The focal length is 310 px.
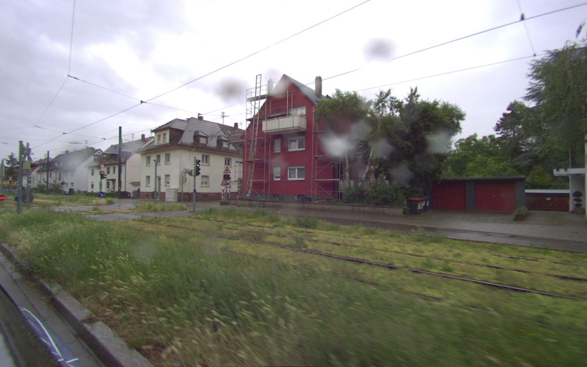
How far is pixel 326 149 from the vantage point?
87.4 feet

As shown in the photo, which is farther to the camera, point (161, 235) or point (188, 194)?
point (188, 194)

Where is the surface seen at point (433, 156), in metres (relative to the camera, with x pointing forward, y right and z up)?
(20.73, 9.83, 1.72)

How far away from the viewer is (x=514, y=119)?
42342 millimetres

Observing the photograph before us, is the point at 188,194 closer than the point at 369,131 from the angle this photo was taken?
No

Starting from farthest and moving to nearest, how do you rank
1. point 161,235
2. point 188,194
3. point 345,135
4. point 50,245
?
point 188,194, point 345,135, point 161,235, point 50,245

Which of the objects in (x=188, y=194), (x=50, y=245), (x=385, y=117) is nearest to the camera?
(x=50, y=245)

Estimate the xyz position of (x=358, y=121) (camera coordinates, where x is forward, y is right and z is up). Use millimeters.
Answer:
(22699, 5168, 4411)

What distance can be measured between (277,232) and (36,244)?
7.48m

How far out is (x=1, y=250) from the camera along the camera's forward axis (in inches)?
283

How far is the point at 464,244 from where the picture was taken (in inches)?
341

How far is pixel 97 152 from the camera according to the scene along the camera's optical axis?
77760mm

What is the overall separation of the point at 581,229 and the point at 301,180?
19.1 metres

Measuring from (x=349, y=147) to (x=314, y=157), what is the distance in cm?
425

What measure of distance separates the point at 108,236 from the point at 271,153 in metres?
22.2

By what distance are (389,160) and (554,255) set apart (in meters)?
15.5

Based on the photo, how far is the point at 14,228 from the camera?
32.8 feet

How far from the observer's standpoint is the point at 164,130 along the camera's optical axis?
39694mm

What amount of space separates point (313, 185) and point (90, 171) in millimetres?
60884

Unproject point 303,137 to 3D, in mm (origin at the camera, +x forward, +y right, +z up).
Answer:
(28221, 1322, 4019)

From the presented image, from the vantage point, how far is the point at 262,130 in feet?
102

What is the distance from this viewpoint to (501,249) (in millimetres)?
8032

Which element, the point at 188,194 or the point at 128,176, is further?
the point at 128,176
